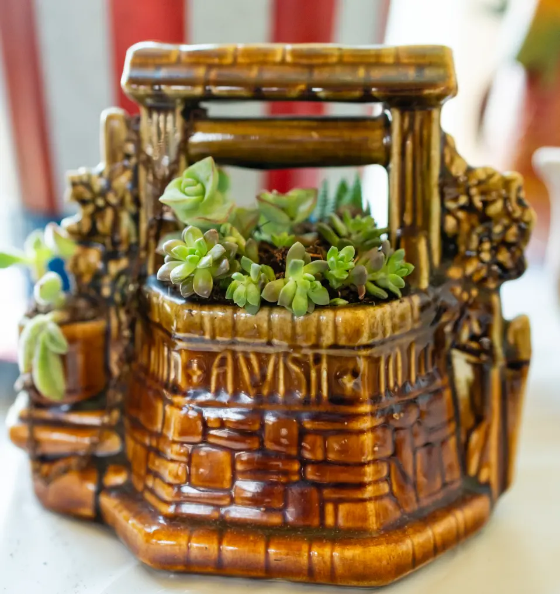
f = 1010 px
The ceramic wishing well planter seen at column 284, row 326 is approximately 17.3 cm in width.
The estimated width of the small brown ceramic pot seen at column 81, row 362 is 3.3 cm.
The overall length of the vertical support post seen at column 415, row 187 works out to 5.9 cm.
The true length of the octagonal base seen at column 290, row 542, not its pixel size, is 11.3 cm.
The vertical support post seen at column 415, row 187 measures 1.6 cm across.
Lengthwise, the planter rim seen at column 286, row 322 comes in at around 8.7 cm.
